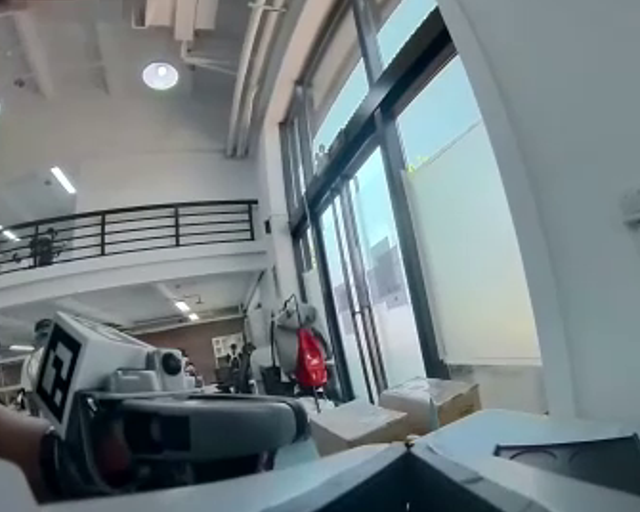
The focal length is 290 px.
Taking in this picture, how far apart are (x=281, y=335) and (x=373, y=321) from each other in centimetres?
122.4

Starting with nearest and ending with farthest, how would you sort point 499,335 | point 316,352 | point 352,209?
point 499,335, point 352,209, point 316,352

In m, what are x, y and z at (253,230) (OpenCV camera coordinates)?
(-1.106, -0.431, 5.008)

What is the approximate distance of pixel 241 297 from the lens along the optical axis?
16.457 ft

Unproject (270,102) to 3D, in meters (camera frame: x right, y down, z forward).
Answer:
(-0.804, -2.246, 4.276)

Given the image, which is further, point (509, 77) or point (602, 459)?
point (509, 77)

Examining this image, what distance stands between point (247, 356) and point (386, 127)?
354.3 cm

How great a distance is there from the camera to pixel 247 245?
487.5 cm

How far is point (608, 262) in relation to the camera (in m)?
0.500

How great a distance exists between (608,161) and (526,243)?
337mm

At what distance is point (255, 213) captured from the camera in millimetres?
5088

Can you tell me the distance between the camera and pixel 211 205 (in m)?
4.926

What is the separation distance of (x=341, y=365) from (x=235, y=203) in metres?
3.302

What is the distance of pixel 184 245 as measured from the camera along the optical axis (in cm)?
463.7

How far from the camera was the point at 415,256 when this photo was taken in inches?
69.24

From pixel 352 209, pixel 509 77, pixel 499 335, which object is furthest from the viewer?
pixel 352 209

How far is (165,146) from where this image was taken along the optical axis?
4.795 metres

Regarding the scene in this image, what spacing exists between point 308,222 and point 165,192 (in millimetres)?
2794

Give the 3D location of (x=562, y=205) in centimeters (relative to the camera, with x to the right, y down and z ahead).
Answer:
(66.0, -17.5, 62.9)

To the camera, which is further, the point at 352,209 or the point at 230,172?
the point at 230,172

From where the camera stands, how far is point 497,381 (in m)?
1.336

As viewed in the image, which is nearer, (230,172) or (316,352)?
(316,352)

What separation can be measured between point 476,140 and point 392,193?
2.234 feet
